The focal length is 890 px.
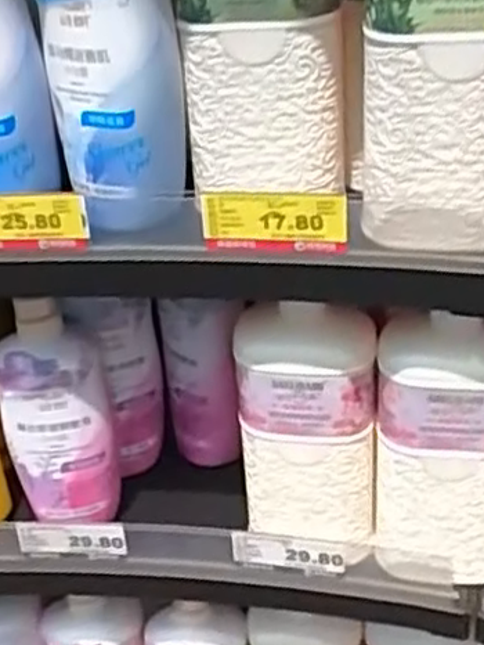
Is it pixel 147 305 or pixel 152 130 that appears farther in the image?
pixel 147 305

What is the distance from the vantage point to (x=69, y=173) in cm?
61.9

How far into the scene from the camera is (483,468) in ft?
2.138

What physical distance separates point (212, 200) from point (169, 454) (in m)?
0.351

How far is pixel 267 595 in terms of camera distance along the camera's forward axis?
2.424 feet

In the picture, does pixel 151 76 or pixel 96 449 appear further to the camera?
pixel 96 449

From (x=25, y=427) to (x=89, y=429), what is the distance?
51 millimetres

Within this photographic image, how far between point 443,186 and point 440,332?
127mm

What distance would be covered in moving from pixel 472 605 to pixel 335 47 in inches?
17.15

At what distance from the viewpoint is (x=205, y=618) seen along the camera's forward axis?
840 mm

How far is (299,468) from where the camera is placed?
68.7 cm

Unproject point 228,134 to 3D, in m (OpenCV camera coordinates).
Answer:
(-0.009, -0.124, 0.583)

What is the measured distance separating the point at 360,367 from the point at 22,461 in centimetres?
29.6

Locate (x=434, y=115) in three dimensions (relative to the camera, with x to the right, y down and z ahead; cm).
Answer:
(11.2, -12.0, 51.5)

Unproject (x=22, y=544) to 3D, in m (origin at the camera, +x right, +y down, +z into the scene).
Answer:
(-0.186, 0.188, 0.757)

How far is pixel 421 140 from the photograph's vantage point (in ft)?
1.721

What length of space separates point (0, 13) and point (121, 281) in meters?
0.184

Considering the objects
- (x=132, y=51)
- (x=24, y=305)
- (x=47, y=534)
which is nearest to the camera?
(x=132, y=51)

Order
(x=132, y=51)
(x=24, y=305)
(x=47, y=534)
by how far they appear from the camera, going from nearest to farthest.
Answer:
(x=132, y=51) → (x=24, y=305) → (x=47, y=534)

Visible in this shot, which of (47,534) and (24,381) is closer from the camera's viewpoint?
(24,381)

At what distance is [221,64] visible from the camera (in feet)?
1.832

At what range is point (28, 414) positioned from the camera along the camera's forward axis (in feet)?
2.309

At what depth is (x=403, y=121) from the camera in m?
0.522
